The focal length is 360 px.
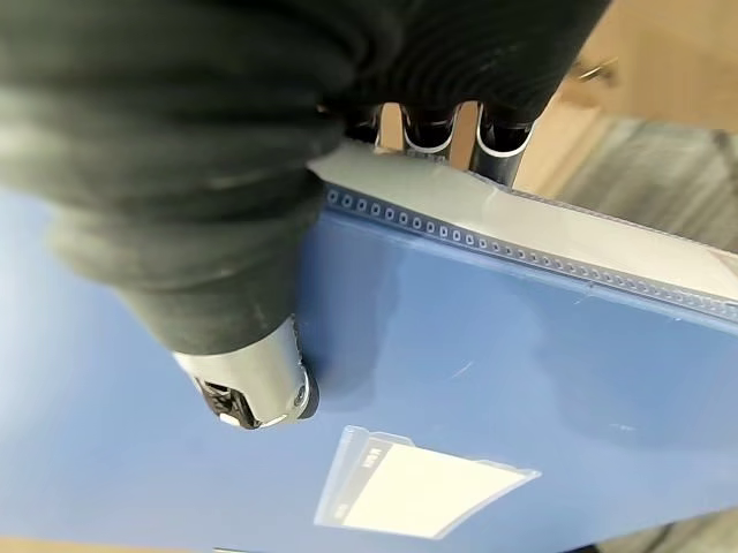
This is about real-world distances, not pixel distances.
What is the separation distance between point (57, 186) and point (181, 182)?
1.8 centimetres

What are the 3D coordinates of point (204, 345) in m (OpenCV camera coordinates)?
(-0.030, 0.010, 0.073)

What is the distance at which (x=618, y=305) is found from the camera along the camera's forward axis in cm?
9.2

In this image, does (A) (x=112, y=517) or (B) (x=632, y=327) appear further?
(A) (x=112, y=517)

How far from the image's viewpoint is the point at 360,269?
3.40 inches

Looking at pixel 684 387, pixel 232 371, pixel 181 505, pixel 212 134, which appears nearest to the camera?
pixel 212 134

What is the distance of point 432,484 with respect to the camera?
0.511ft

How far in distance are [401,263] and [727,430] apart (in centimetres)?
14.0

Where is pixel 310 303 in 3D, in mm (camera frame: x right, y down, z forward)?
(-10, 3, 90)

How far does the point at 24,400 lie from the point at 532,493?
0.197 m

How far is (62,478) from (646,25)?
56.9 centimetres

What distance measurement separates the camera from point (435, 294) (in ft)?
0.297

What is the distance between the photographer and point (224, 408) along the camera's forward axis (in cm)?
9.1

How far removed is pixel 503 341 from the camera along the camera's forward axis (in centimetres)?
10.0

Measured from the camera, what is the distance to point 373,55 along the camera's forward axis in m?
0.053

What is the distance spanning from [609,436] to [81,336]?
0.171 m

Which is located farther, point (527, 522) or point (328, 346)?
point (527, 522)

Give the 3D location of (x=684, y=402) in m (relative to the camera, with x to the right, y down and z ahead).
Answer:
(0.108, 0.036, 0.117)

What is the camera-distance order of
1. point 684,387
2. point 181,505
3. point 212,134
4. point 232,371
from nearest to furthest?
point 212,134
point 232,371
point 684,387
point 181,505

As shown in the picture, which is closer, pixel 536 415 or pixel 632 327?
pixel 632 327

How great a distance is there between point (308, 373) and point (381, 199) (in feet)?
0.174

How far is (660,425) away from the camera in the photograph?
125 millimetres

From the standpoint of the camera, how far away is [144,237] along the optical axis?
57mm
